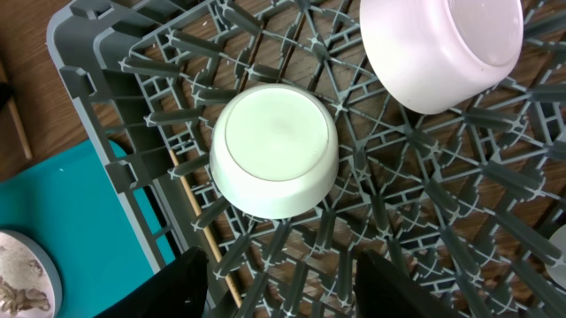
Question: Robot gripper question: is the white bowl at (x=274, y=153) within 7.1 centimetres of the fingertips in a straight line?
A: Yes
B: No
Answer: B

Question: The white bowl at (x=274, y=153) stays where it is. Does the grey rack at (x=138, y=65) need to be moved left or right to reach it?
A: right
B: left
Answer: A

Question: in the photo, does the grey rack at (x=138, y=65) have to go down or up to get to the white bowl at (x=274, y=153)?
A: up
B: down
Answer: B

Question: Moving forward 47 centimetres, would the gripper's fingertips go farther than the grey rack at (x=138, y=65)?
A: No
B: Yes
Answer: B

